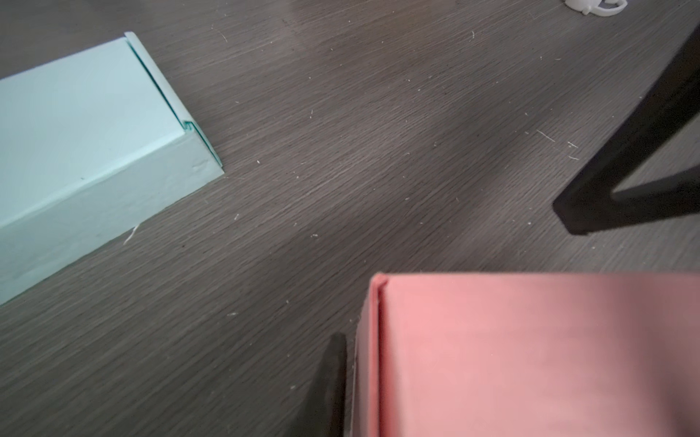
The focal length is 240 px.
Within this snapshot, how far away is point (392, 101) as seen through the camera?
216mm

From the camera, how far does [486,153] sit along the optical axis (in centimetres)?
19.6

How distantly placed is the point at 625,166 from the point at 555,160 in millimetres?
145

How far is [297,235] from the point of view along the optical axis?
0.16 metres

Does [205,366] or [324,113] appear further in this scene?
[324,113]

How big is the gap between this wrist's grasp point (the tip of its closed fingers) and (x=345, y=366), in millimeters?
17

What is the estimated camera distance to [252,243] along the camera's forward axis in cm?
15.6

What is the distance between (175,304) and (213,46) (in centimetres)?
22.3

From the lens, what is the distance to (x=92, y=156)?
129 mm

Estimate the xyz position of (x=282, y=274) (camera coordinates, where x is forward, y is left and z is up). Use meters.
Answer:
(0.148, 0.047, -0.038)

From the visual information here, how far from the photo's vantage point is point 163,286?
142 mm

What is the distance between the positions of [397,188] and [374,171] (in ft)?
0.07

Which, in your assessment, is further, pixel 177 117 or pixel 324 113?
pixel 324 113

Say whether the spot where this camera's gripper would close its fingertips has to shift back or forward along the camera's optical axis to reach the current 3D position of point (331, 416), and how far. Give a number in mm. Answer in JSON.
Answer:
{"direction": "back", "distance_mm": 35}

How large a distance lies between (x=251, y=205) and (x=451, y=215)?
13.8cm

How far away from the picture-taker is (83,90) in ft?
0.48

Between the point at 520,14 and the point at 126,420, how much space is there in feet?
1.52

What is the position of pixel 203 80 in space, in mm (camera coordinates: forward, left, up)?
(215, 137, 105)

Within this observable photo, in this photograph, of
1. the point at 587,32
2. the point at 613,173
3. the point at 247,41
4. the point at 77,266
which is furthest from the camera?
the point at 587,32

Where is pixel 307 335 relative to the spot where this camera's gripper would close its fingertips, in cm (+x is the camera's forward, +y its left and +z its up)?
(4.1, 2.8, -1.5)

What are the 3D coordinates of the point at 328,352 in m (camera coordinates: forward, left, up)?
(0.081, 0.010, -0.045)

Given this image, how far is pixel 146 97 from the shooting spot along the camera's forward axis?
0.15 meters

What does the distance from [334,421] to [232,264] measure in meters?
0.12

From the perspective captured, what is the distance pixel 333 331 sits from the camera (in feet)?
0.45

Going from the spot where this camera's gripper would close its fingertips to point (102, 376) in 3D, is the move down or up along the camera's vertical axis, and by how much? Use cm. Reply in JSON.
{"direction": "down", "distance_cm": 2.8}

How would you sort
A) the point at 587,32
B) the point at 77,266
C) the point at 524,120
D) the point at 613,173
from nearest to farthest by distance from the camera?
1. the point at 613,173
2. the point at 77,266
3. the point at 524,120
4. the point at 587,32

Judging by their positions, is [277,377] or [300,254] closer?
[277,377]
